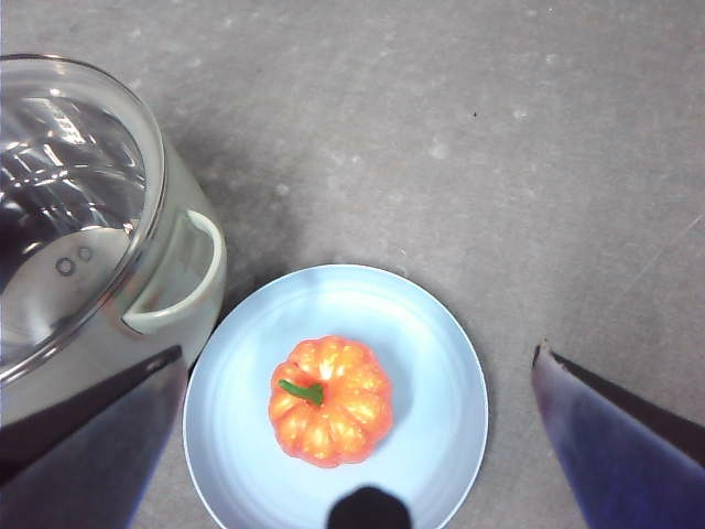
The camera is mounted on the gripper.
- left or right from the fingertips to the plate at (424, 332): right
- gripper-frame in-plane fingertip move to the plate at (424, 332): 1.9 inches to the right, 4.3 inches down
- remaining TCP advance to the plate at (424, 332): 8.2 inches
